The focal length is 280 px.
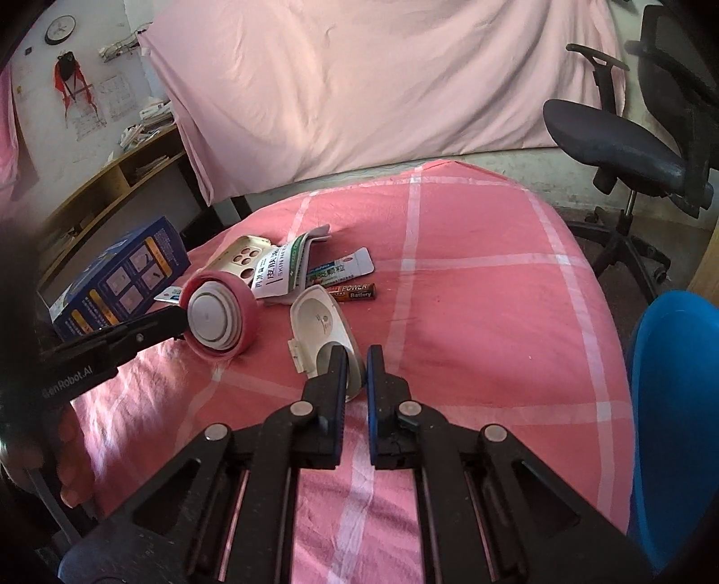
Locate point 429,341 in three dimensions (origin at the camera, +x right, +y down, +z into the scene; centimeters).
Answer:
(3.5, 2.6, 12.5)

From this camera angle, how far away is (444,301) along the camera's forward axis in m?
0.140

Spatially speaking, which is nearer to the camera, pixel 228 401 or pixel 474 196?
pixel 228 401

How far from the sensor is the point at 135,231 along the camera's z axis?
0.840ft

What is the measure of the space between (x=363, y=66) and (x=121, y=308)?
99.1 cm

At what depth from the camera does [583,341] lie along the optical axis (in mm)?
94

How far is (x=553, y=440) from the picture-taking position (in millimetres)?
71

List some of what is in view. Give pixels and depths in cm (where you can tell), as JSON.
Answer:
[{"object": "battery", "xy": [352, 292], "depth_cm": 16.3}, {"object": "blue bin", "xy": [674, 404]}, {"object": "cream oval shell", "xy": [321, 330], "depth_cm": 12.4}]

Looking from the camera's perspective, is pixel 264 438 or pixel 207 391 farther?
pixel 207 391

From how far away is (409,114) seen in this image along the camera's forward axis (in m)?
0.833

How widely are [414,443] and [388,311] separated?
0.087 metres

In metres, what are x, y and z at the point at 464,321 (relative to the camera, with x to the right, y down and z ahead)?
(0.053, 0.017, 0.126)

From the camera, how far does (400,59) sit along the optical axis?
693 millimetres

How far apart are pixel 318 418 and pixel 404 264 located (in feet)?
0.383

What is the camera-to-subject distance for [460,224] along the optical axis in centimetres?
17.9

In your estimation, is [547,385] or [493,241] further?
[493,241]

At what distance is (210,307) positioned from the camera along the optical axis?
14.9 centimetres

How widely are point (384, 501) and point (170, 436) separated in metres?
0.124
